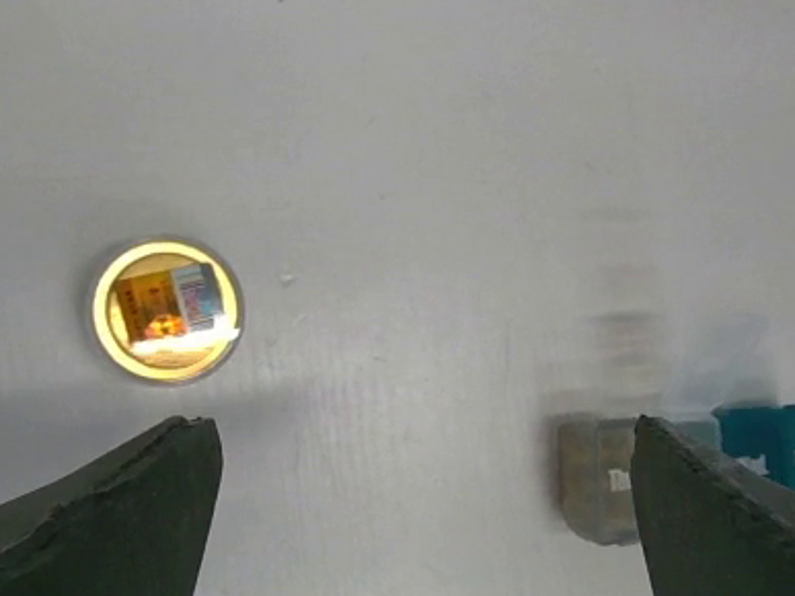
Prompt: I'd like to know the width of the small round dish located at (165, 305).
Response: Approx. 4 centimeters.

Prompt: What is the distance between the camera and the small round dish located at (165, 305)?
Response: Approx. 20 centimeters.

